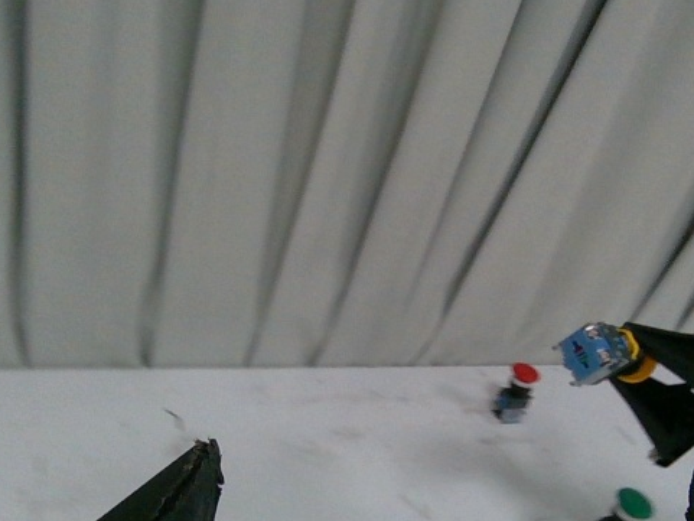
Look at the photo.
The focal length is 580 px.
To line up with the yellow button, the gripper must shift right.
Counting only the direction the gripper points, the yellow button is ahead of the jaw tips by 9 in.
